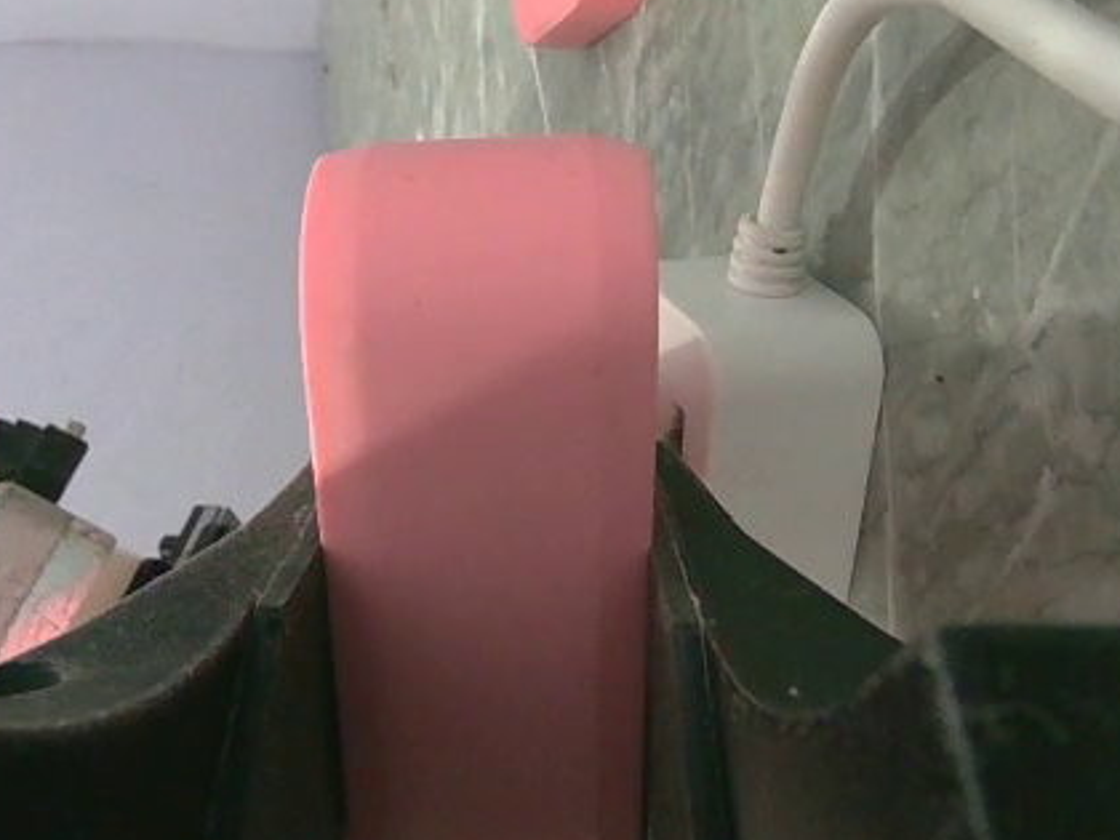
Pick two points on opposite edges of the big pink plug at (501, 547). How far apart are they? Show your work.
Real span ≈ 2.9 cm
Endpoints: (324, 547), (649, 547)
Span in the image = 649 − 324 = 325 px
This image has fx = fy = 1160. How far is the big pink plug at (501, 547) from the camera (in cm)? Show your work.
Depth = focal length × real span ÷ span in the image = 1160 × 2.9 ÷ 325 = 10.4 cm
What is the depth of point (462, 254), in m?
0.097
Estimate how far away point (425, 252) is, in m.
0.097
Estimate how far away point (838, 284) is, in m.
0.202
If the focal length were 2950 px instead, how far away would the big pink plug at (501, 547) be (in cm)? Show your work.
Depth = focal length × real span ÷ span in the image = 2950 × 2.9 ÷ 325 = 26.3 cm
